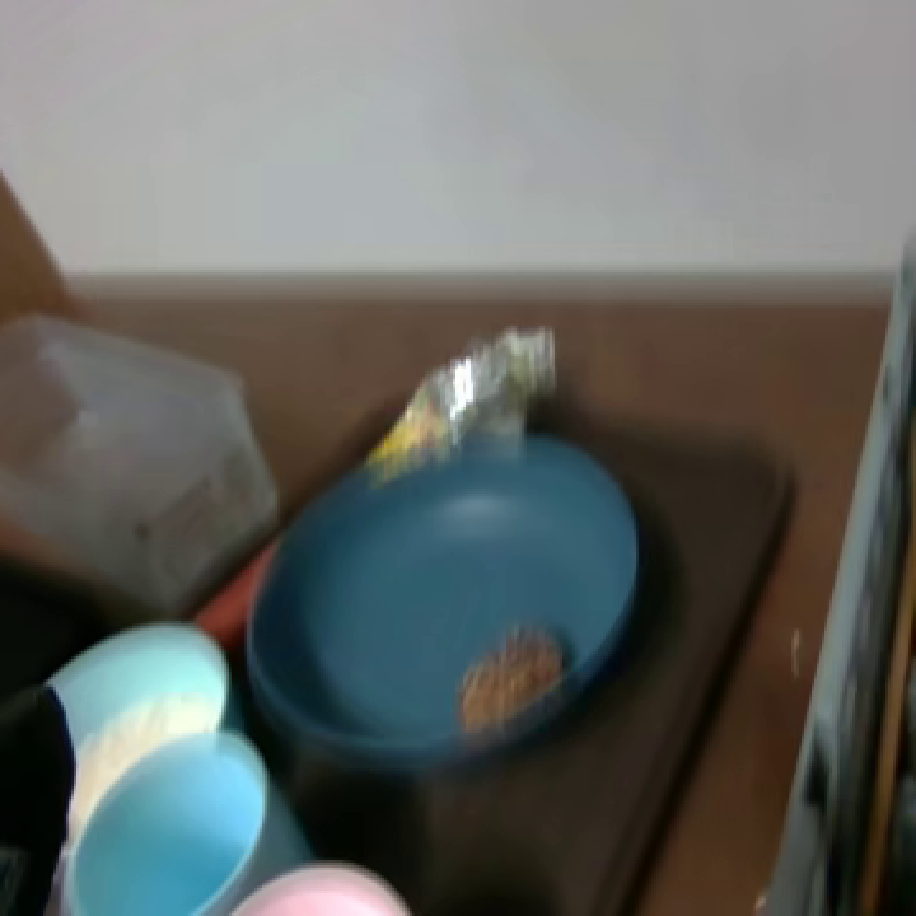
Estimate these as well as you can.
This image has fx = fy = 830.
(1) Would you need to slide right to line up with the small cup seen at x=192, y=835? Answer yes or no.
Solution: no
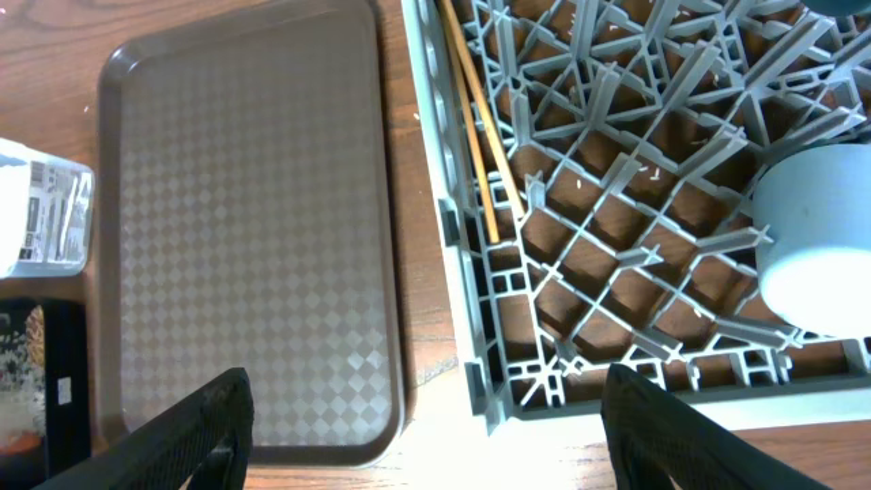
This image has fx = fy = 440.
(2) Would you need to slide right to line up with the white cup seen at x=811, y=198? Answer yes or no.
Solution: yes
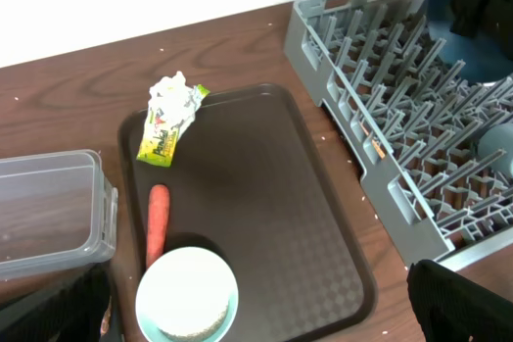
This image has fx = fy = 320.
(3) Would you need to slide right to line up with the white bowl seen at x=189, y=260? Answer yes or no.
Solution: no
